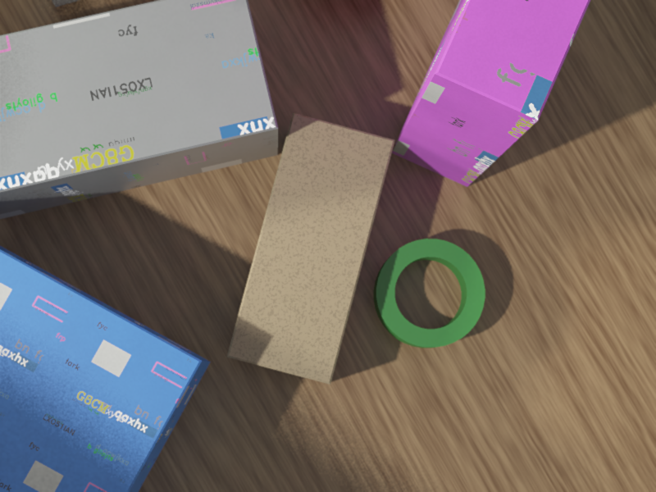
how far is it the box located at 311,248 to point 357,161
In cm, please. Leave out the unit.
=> 4.2
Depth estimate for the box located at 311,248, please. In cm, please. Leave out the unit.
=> 61.7
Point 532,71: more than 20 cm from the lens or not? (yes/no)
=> yes
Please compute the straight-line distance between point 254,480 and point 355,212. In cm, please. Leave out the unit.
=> 13.0
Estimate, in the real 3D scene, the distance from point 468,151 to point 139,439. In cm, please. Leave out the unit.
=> 17.4
